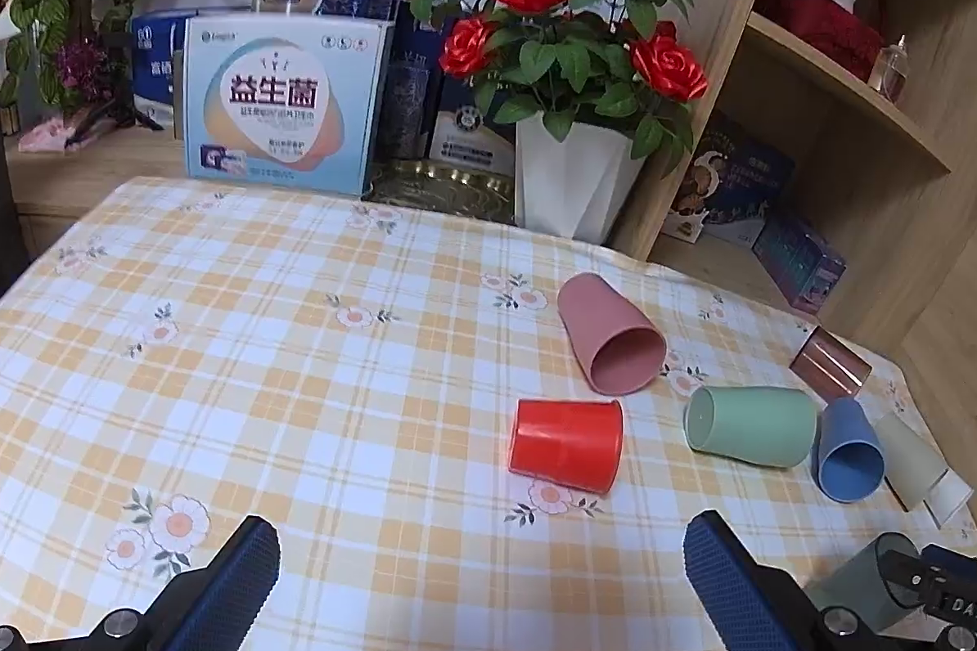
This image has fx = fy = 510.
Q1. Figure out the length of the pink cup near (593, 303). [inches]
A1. about 4.6 inches

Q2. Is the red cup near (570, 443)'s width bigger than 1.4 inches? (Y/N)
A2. Y

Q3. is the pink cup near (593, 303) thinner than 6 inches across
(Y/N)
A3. Y

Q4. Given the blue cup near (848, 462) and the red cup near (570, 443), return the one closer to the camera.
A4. the red cup

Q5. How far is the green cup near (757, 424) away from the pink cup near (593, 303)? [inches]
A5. about 6.7 inches

